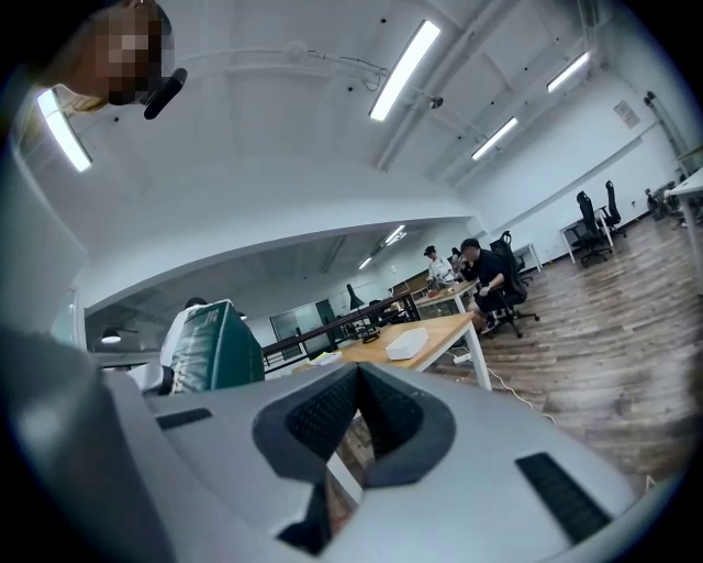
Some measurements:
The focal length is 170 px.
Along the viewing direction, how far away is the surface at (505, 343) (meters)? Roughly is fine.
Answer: The depth is 1.37 m.
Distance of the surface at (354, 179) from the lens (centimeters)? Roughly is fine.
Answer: The camera is 260 cm from the surface at (354, 179).
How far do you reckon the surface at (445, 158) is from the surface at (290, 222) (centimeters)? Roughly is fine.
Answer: Somewhere around 378 cm.
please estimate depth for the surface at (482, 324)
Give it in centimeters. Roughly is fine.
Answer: About 193 cm from the camera.
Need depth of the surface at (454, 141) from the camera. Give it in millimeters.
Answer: 2605 mm, roughly.
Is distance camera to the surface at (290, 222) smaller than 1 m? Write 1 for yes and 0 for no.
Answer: 0
